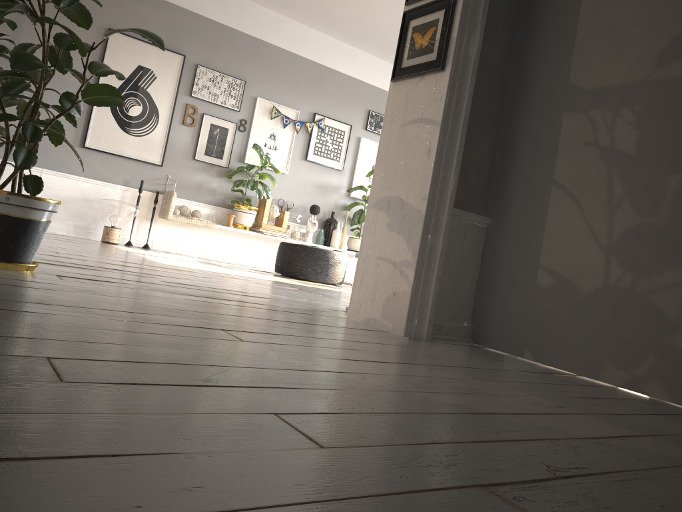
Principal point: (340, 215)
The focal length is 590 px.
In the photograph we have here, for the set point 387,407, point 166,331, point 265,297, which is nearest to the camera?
point 387,407

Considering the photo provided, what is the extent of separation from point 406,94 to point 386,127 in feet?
0.61

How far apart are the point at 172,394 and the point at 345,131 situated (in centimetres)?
678

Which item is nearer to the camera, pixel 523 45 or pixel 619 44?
pixel 619 44

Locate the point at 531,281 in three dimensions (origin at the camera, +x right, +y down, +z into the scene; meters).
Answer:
(0.83, 0.29, 2.56)

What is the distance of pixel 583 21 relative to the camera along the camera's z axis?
8.53ft

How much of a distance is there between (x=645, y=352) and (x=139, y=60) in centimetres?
553

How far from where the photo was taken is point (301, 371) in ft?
4.57

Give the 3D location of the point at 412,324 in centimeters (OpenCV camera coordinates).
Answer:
(31, 47, 253)

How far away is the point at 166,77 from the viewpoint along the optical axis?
629 cm

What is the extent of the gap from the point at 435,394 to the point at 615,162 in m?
1.43

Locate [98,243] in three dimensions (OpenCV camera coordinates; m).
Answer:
(-2.23, 0.26, 5.44)

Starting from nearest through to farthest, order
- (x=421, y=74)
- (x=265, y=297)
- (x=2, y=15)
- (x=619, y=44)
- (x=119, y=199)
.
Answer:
(x=2, y=15) → (x=619, y=44) → (x=421, y=74) → (x=265, y=297) → (x=119, y=199)

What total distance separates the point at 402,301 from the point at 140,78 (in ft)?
15.3

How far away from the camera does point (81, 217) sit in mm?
5895

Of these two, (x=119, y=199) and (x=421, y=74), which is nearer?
(x=421, y=74)

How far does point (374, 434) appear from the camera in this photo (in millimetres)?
987

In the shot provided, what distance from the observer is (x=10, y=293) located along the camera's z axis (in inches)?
68.0

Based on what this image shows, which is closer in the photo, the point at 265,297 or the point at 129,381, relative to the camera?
the point at 129,381

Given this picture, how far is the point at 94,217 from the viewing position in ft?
19.6

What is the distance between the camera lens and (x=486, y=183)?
2.81 metres

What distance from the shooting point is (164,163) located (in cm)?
634

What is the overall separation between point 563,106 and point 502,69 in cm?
39
